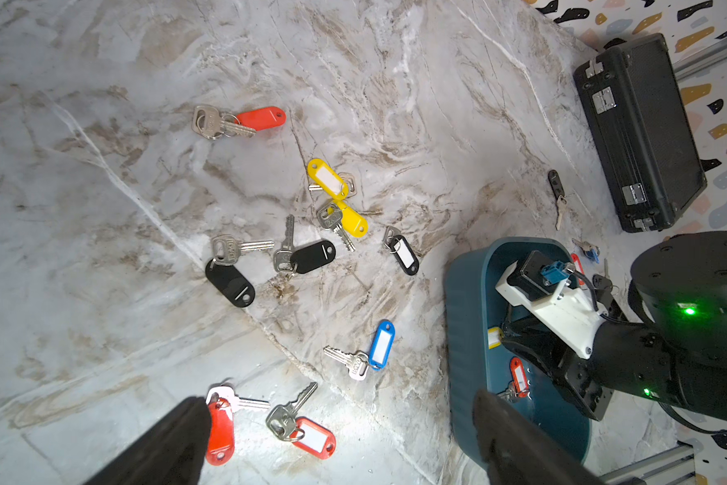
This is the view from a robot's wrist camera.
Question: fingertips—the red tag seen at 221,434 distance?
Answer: about 18.3 cm

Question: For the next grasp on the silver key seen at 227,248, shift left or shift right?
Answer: left

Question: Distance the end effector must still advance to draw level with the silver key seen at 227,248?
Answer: about 15.4 cm

